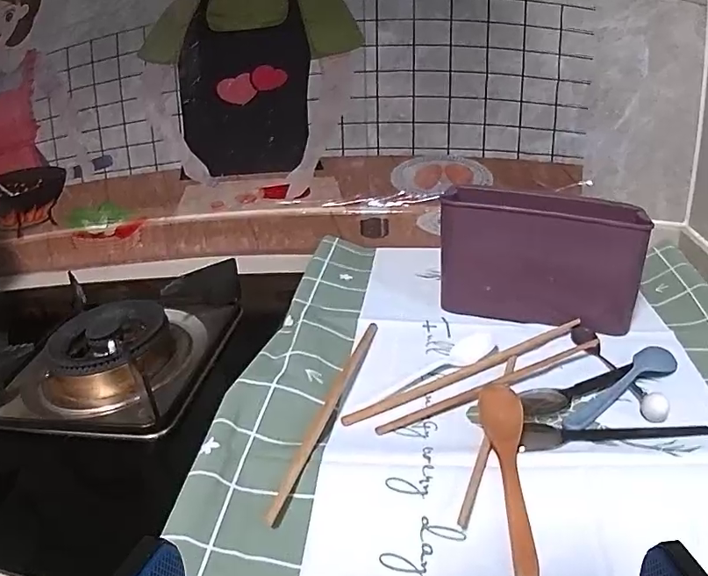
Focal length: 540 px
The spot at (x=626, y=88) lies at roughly 0.544 m from the camera.
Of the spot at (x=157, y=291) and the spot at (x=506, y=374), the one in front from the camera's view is the spot at (x=506, y=374).
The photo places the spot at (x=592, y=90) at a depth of 0.554 m.
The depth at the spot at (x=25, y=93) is 0.630 m.
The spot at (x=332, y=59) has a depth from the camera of 0.582 m.
